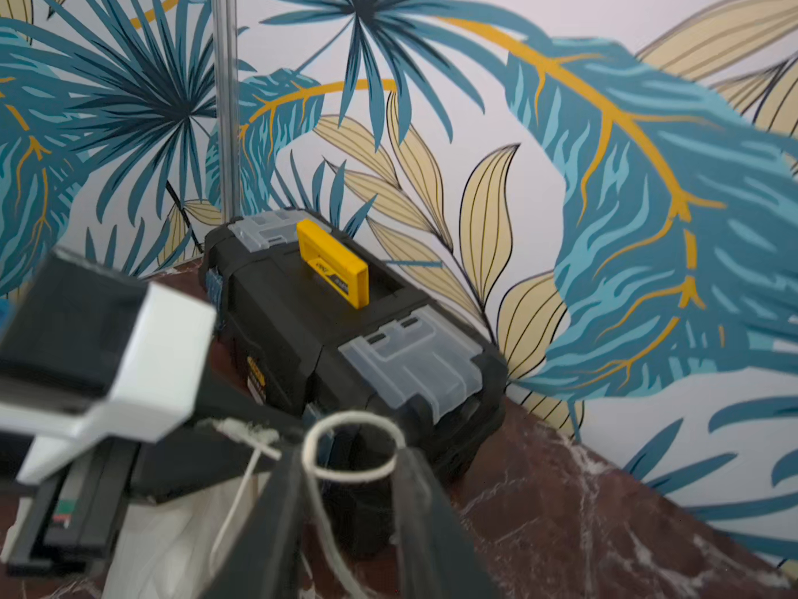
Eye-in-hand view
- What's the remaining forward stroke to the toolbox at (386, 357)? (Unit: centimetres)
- I'd say 22.7 cm.
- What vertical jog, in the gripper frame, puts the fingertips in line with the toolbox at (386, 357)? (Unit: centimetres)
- It's 16.7 cm down in the gripper's frame.
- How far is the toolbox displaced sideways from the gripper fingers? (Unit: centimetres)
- I'd say 3.4 cm to the right.
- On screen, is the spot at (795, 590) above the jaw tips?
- No.
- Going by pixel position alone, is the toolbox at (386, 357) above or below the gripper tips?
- In the shot, the toolbox at (386, 357) is above the gripper tips.
